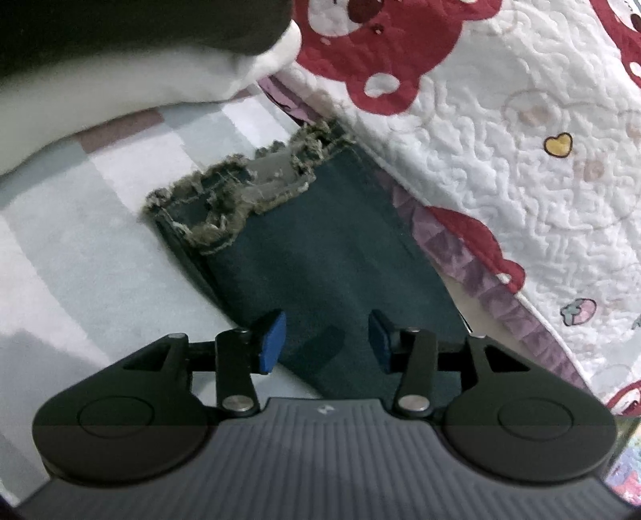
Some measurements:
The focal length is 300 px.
depth from camera for the spot at x=510, y=345
(Unit: cm) Just the number.
42.6
how far away is the spot at x=312, y=274 from the spot at x=112, y=36
(Unit: cm) Just the number.
18.2
Give the depth of the spot at x=312, y=274 relative to the camera. (Unit: cm) Just the number.
20.1
Does the spot at x=112, y=36 or the spot at x=301, y=81 sit farther from the camera?
spot at x=301, y=81
